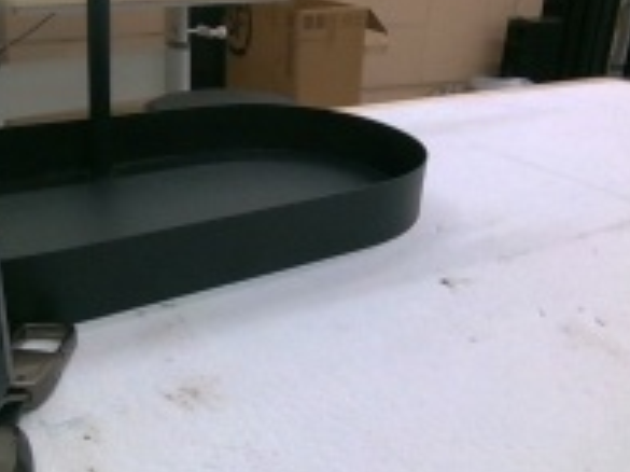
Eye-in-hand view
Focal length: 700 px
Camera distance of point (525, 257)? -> Approx. 33.0 cm.
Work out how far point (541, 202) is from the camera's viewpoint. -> Approx. 39.8 cm.
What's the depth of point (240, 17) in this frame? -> Approx. 245.2 cm.
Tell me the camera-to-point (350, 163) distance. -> Approx. 42.3 cm.
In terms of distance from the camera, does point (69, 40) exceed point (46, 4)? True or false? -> True.
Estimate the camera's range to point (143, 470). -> Approx. 18.6 cm.
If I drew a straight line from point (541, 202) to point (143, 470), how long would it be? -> Approx. 28.3 cm.
